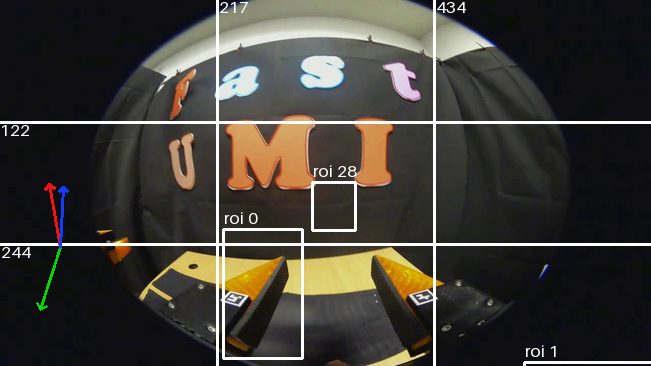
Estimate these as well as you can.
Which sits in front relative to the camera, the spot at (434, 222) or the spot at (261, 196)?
spot at (261, 196)
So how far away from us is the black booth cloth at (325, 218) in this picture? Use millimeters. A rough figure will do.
710
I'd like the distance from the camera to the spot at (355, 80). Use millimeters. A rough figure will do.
613
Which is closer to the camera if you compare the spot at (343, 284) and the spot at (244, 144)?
spot at (343, 284)
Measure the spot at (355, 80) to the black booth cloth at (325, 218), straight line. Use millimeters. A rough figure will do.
757
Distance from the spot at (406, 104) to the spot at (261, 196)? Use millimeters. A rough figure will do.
869
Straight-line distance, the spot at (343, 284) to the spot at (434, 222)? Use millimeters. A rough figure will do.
663
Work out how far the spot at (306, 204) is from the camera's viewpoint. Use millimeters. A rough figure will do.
692
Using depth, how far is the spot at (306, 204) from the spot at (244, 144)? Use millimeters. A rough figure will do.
405
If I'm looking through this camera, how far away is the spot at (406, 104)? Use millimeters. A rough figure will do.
658
